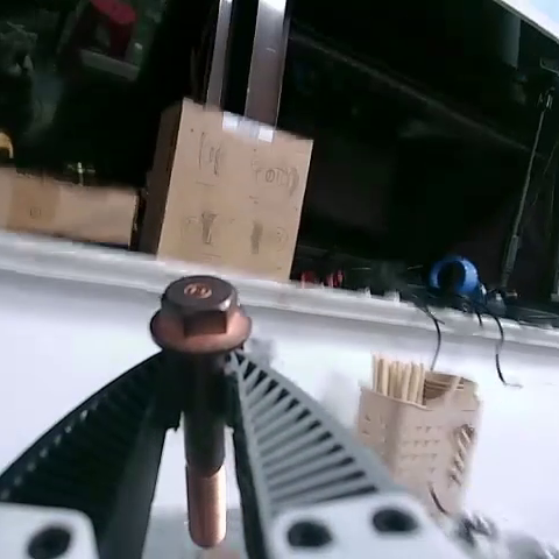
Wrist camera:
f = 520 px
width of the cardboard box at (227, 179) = 0.241 m
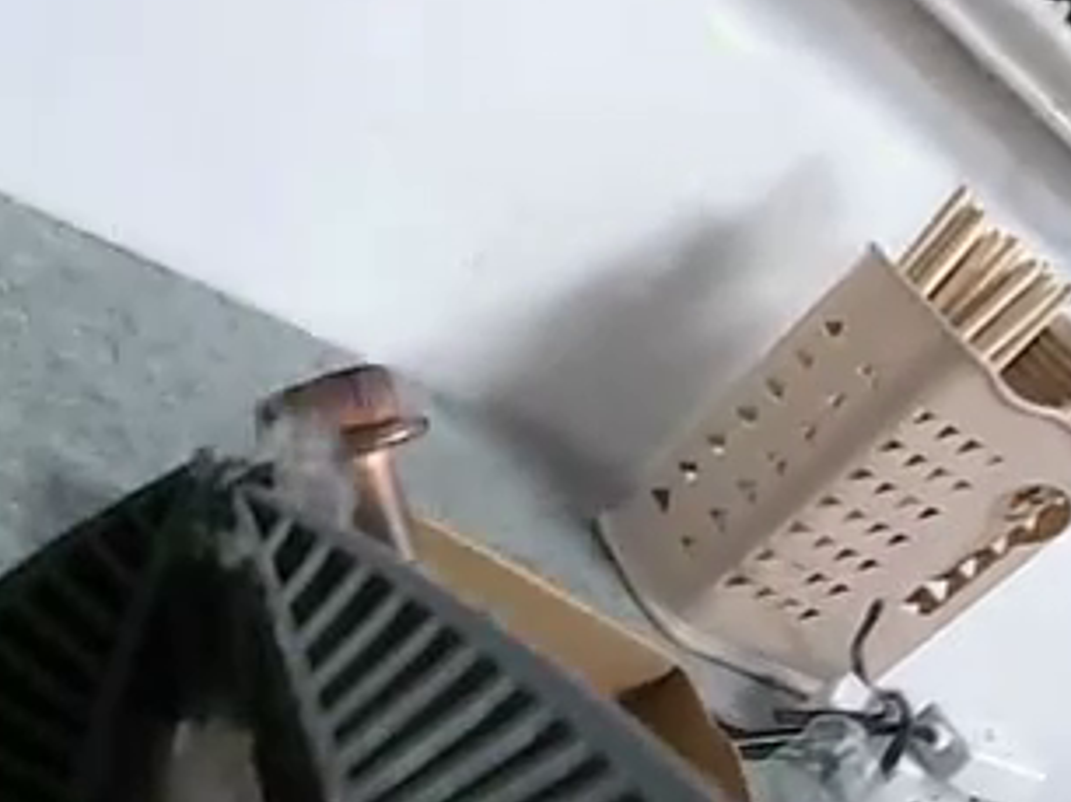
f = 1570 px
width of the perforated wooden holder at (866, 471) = 0.158 m
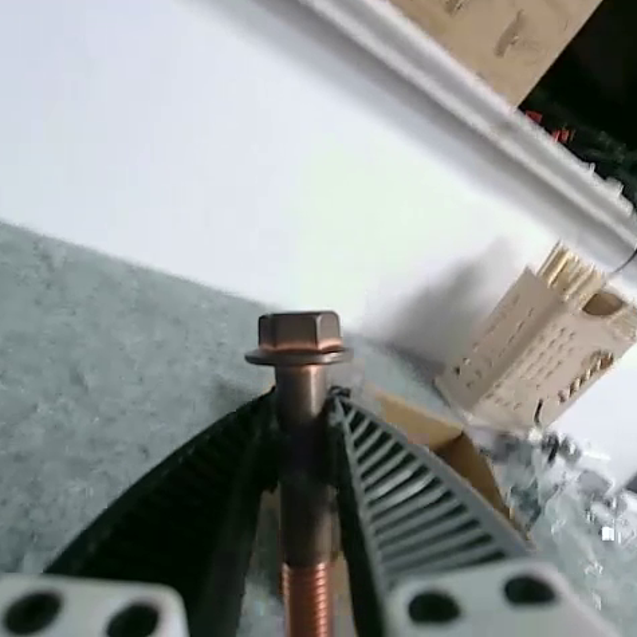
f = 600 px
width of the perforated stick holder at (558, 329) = 0.197 m
